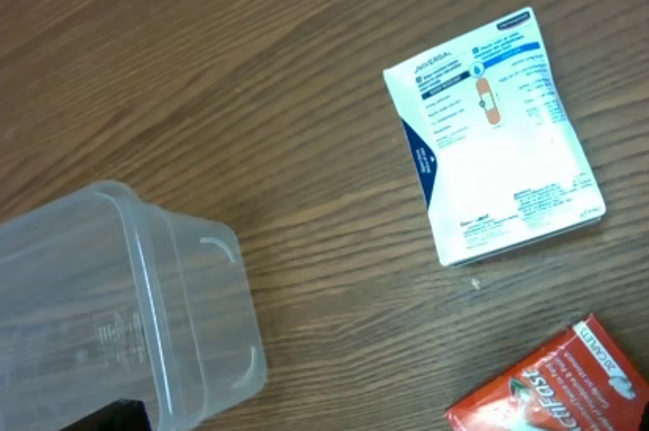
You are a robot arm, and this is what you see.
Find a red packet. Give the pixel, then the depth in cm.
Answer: column 556, row 423, 23.5 centimeters
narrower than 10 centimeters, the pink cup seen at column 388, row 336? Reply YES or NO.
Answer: Can't see any pink cup
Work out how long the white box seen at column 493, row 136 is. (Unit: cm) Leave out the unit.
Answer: 11.0
